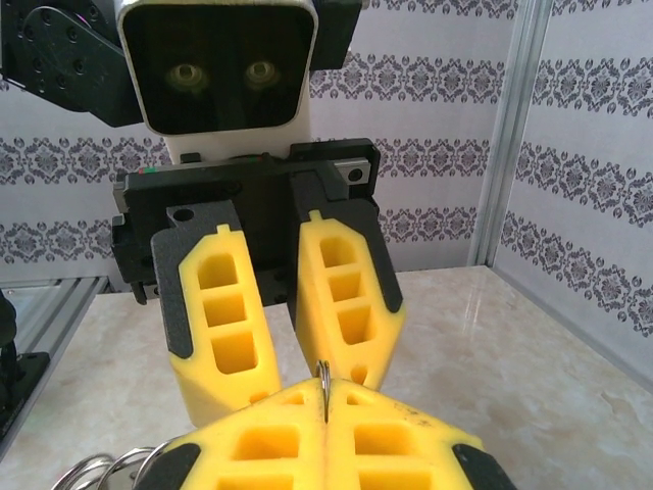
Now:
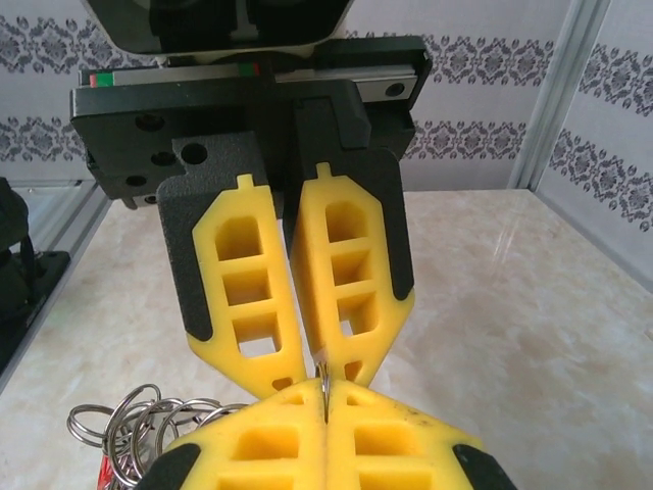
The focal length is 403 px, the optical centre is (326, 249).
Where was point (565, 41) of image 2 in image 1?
[498, 139]
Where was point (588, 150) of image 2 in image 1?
[531, 229]
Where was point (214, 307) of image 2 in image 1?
moved
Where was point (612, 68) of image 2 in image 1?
[539, 161]
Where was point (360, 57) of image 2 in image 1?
moved
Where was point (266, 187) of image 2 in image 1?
moved
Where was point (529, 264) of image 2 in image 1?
[491, 337]
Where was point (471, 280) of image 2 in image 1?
[440, 355]
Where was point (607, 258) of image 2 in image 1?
[561, 326]
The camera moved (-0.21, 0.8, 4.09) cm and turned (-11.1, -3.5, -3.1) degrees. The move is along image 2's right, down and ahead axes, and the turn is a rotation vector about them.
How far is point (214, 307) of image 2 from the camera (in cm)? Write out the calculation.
Match in image 1: it moved, so can't triangulate
Estimated depth ≈ 9.3 cm
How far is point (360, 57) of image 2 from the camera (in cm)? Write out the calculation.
Match in image 1: it moved, so can't triangulate
Estimated depth ≈ 11.6 cm
